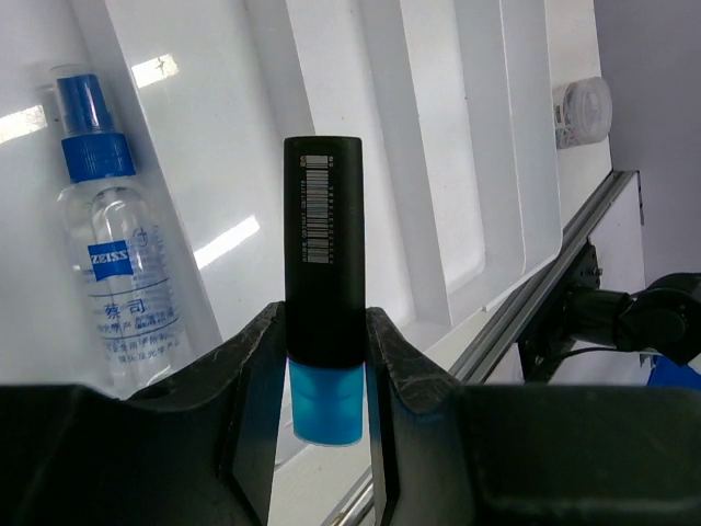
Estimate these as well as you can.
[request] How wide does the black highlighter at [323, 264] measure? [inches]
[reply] I'd say 1.0 in.
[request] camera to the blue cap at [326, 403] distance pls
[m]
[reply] Estimated at 0.147 m.
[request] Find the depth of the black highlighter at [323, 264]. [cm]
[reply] 13.4 cm.
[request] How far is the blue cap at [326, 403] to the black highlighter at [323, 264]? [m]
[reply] The distance is about 0.049 m.
